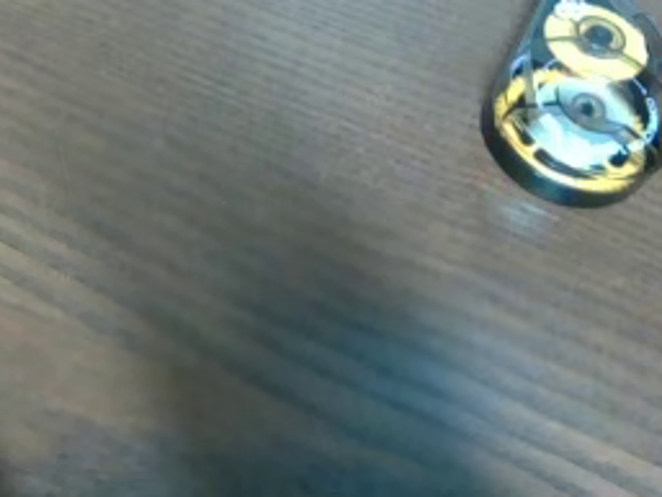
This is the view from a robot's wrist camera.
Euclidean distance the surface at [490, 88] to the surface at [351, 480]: 12.0 centimeters
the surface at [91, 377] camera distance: 18.1 centimeters
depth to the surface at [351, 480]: 18.7 centimeters
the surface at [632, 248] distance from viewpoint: 23.7 centimeters
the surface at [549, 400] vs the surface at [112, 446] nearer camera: The surface at [112, 446]
